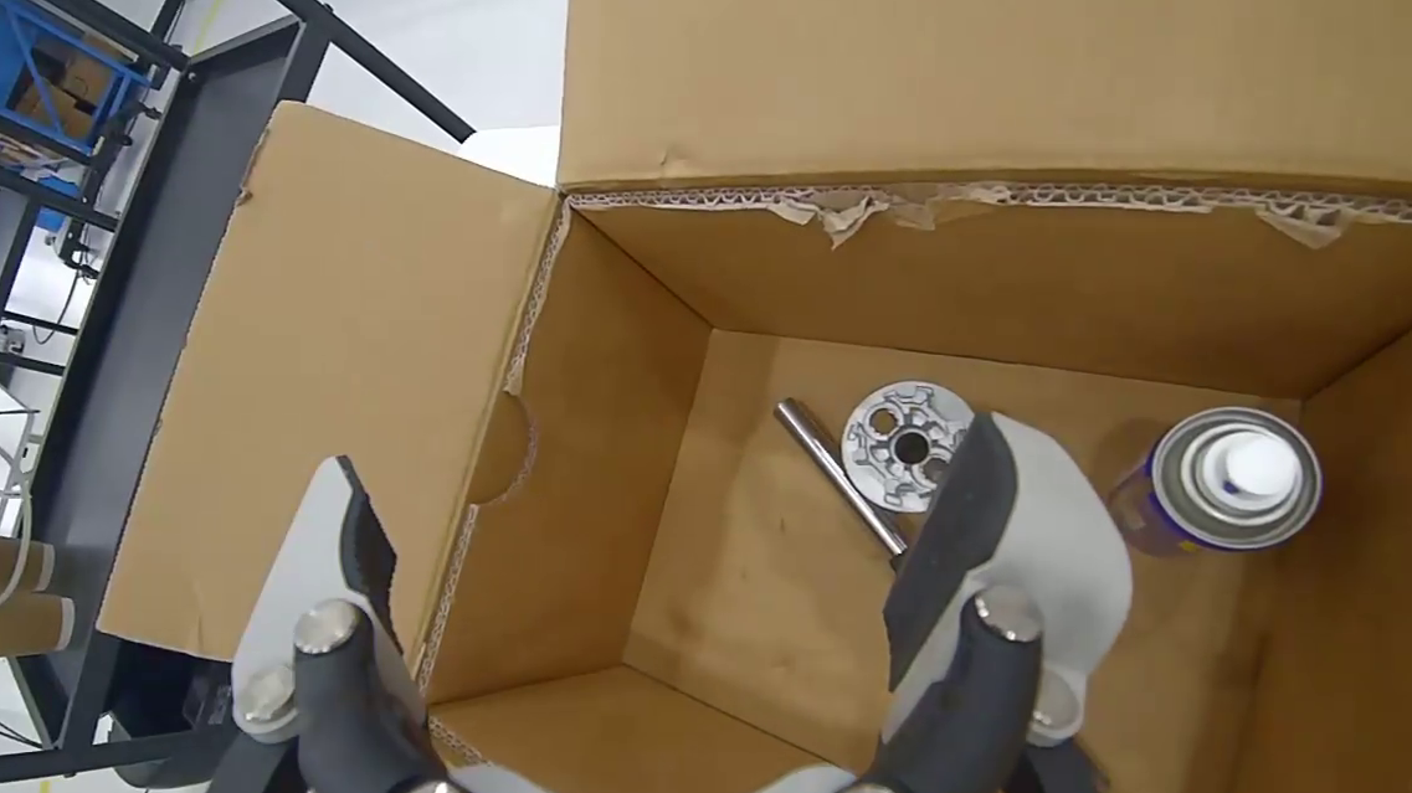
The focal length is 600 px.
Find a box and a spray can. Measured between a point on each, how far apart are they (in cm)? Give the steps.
Box: pixel (1064, 82), depth: about 15.6 cm
Spray can: pixel (1230, 478), depth: about 16.3 cm
Offset across the image: about 12.0 cm
Depth offset = 16.3 - 15.6 = 0.7 cm
Distance = sqrt(offset across the image^2 + depth offset^2) = sqrt(12.0^2 + 0.7^2) = 12.0 cm
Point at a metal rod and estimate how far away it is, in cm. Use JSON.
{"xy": [789, 410], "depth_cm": 33.6}
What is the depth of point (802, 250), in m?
0.238
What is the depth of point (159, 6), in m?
2.683
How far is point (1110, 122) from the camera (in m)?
0.151
